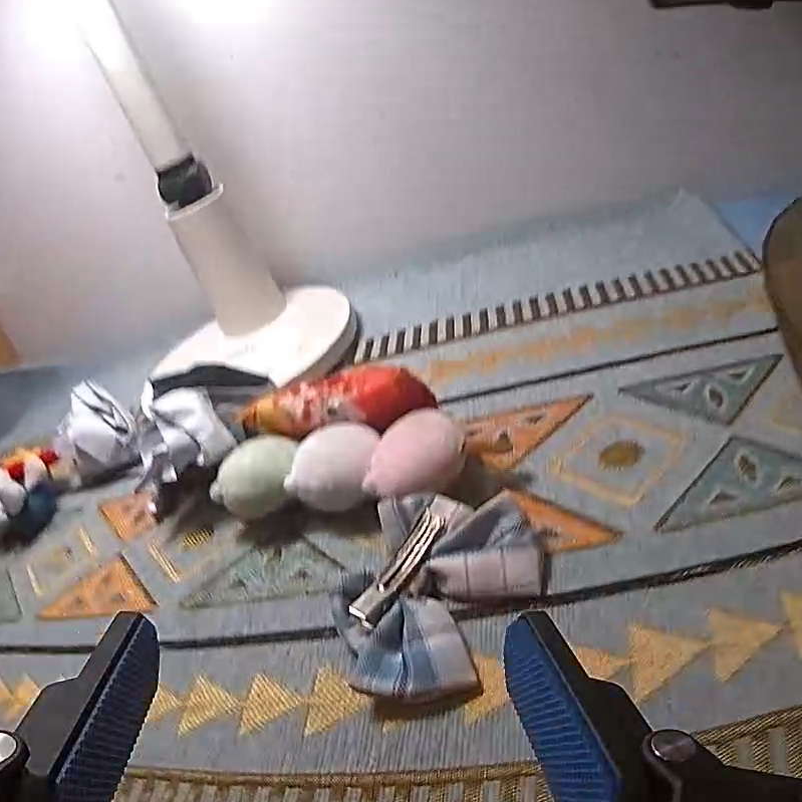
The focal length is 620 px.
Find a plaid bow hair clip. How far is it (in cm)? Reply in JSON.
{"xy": [446, 549], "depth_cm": 21.3}
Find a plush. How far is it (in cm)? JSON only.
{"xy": [333, 459], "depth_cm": 25.5}
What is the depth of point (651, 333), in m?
0.277
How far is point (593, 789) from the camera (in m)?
0.070
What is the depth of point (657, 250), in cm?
33.2
